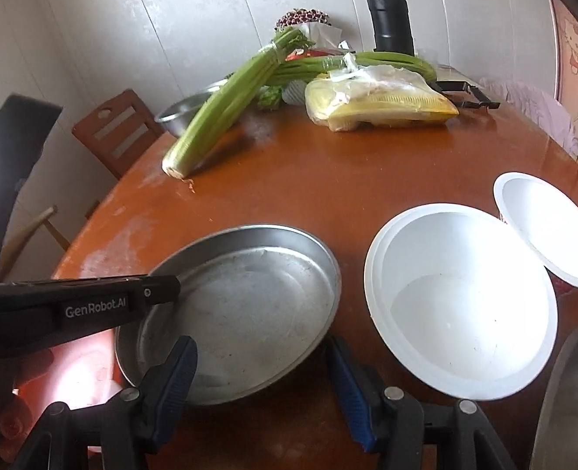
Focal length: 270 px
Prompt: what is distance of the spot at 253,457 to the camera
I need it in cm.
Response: 10.7 cm

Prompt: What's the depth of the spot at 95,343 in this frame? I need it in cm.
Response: 16.8 cm

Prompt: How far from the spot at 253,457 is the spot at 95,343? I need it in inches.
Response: 6.3 in

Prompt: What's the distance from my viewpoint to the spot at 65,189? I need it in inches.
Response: 33.2 in

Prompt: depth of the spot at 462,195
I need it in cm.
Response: 22.3 cm

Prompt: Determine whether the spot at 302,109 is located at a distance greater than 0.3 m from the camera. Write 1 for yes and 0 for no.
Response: 1

